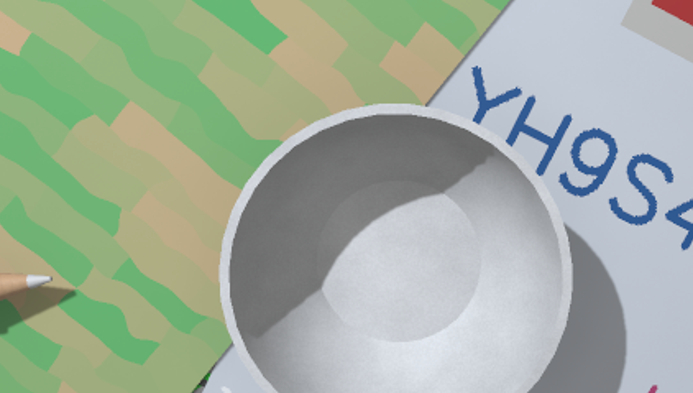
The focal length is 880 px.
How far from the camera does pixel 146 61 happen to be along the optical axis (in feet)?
0.998

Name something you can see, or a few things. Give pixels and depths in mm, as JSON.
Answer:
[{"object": "bowl", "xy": [396, 277], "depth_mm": 301}]

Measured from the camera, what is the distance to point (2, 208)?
314 mm

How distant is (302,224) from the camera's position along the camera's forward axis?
0.972 feet

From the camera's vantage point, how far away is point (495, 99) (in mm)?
297

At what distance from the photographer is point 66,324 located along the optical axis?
31.7cm

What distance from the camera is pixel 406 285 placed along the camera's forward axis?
0.987 feet

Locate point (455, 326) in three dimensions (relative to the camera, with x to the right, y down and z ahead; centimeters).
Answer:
(3.8, 4.5, 30.0)

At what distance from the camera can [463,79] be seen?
11.69 inches

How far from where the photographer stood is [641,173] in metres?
0.295
